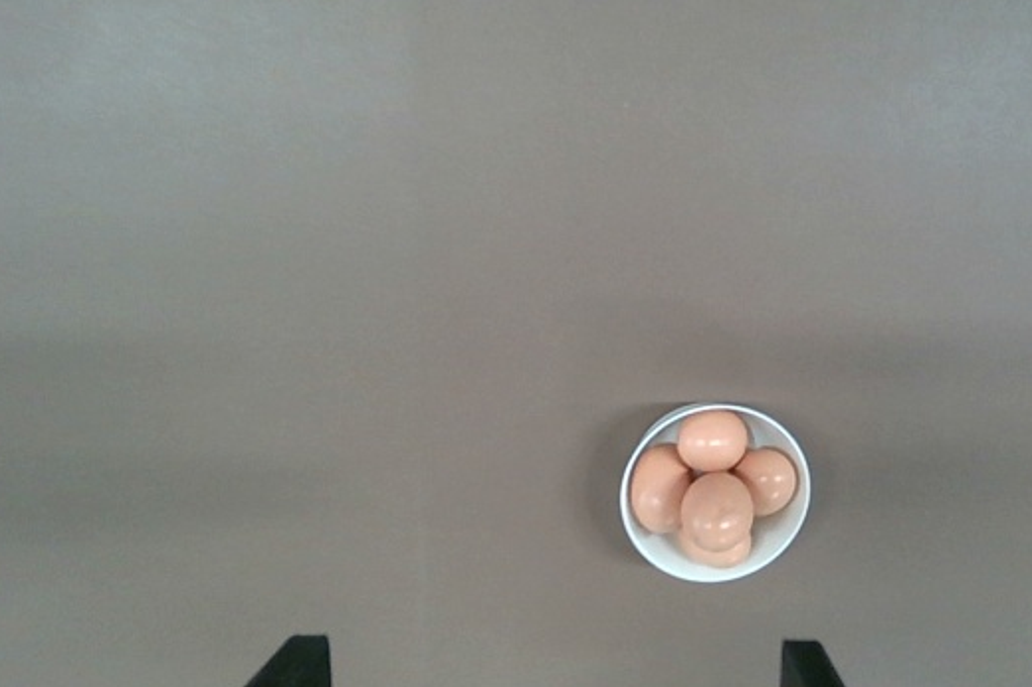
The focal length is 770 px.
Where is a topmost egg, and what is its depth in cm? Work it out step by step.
Pixel: (712, 434)
Endpoints: (678, 440), (747, 440)
Span in pixels = 747 - 678 = 69 px
Actual span ≈ 4.3 cm
Depth = focal length * actual span / span in pixels = 770 * 4.3 / 69 = 48.0 cm
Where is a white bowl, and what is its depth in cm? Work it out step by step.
Pixel: (773, 531)
Endpoints: (620, 492), (809, 492)
Span in pixels = 809 - 620 = 189 px
Actual span ≈ 11.8 cm
Depth = focal length * actual span / span in pixels = 770 * 11.8 / 189 = 48.1 cm
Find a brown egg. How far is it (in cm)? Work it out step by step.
Pixel: (763, 472)
Endpoints: (752, 449), (784, 506)
Span in pixels = sqrt((784 - 752)^2 + (506 - 449)^2) = 65 px
Actual span ≈ 4.0 cm
Depth = focal length * actual span / span in pixels = 770 * 4.0 / 65 = 47.4 cm
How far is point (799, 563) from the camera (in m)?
0.54
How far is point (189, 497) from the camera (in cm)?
50.3
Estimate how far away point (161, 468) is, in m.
0.50
